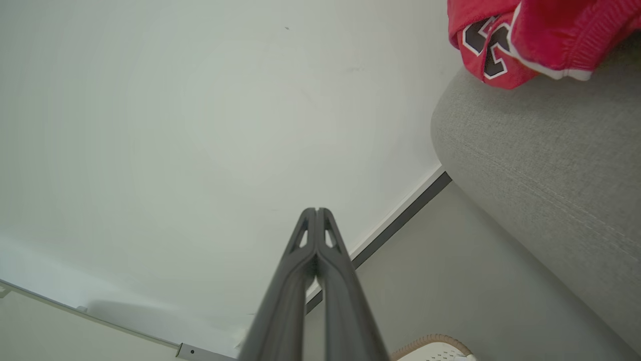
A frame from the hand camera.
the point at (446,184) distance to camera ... 71.4 cm
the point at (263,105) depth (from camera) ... 58.0 cm
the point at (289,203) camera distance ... 72.7 cm
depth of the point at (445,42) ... 52.8 cm
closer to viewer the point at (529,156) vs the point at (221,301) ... The point at (529,156)
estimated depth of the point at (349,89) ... 57.3 cm
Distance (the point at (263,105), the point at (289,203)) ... 28.0 cm
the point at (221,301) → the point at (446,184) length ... 89.5 cm
